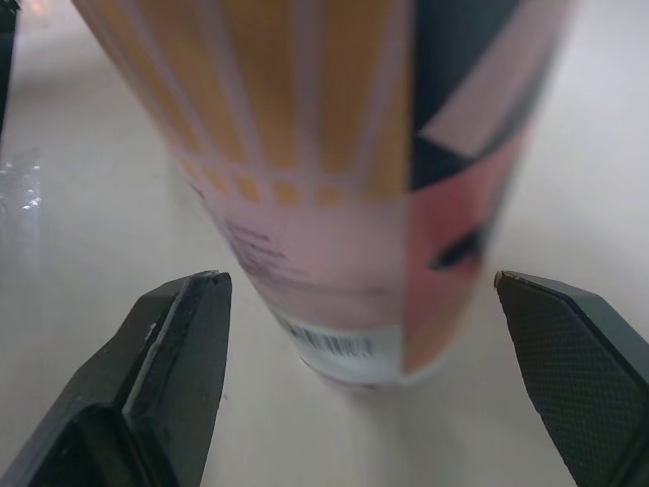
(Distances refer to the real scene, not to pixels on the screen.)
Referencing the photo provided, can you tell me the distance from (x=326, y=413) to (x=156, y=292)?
0.07m

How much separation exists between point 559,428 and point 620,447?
15 millimetres

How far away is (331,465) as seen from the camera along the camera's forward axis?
0.11m

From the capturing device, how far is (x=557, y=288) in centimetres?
8.0

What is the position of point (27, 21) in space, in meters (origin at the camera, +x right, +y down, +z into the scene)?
(-0.254, -0.192, 0.338)

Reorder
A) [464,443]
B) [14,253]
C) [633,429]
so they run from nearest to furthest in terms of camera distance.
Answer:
[633,429] < [464,443] < [14,253]

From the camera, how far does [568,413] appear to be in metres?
0.07

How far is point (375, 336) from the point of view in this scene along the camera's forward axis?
0.301 feet

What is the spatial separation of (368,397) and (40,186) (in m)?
0.20

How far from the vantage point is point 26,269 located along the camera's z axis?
0.584 ft

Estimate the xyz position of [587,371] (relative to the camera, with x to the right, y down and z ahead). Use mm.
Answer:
(45, 22, 68)

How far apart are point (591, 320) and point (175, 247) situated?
5.86 inches

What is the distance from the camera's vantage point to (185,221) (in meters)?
0.18

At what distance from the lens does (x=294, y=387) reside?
0.415ft

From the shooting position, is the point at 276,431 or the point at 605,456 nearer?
the point at 605,456

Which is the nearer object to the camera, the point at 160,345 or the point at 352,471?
the point at 160,345

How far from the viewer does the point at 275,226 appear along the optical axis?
6.6 centimetres

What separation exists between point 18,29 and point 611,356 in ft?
1.47

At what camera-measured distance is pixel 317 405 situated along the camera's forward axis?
0.12 m

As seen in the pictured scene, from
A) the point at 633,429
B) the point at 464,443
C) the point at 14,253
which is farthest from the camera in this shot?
the point at 14,253

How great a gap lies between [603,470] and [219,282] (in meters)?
0.08

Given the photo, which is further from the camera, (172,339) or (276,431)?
(276,431)

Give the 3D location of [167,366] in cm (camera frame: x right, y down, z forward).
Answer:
(-2.4, 1.9, 6.1)
